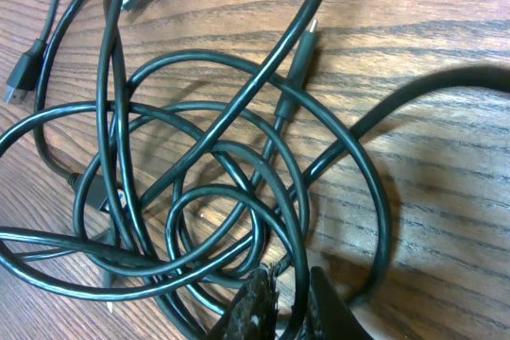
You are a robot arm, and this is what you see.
Input: How far should I advance the hand so its fingertips are level with the small plug at (25, 75)?
Output: 0.144 meters along the approach axis.
Input: Does reaching the small plug at (25, 75) mean moving the hand left or right?
Output: Left, judging by the image.
Input: wrist cam says up or down from the tool axis for the small plug at (25, 75)?
Output: Camera frame says up.
